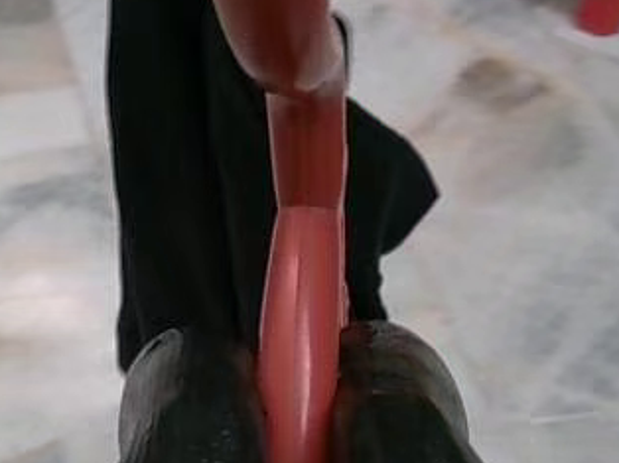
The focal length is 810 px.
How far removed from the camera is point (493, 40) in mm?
1150

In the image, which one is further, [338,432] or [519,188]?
[519,188]

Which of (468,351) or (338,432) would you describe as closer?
(338,432)

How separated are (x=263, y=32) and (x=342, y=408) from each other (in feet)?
0.114

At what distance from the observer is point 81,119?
1.079 metres

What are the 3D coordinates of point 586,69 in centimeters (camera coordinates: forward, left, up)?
(112.3, -35.8, 20.8)

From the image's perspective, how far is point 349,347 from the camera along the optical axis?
88 mm

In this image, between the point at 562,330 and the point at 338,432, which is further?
the point at 562,330

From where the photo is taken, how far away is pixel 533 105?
42.76 inches

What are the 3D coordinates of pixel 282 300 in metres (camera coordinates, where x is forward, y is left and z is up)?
(0.087, 0.003, -0.008)

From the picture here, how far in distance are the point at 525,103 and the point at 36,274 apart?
65.6 cm

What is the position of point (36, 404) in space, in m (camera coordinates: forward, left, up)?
(0.856, 0.305, -0.192)

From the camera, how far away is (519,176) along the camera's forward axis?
1.024m

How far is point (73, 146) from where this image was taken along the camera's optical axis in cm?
105.3

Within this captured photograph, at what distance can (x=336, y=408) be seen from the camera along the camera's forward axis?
0.254 feet

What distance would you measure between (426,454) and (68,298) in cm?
91.5

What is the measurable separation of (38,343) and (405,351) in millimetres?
880

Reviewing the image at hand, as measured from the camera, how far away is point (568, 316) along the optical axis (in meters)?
0.923

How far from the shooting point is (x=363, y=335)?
0.090 metres

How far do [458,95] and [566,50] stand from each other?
169 mm

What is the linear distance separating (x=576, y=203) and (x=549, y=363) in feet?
0.703
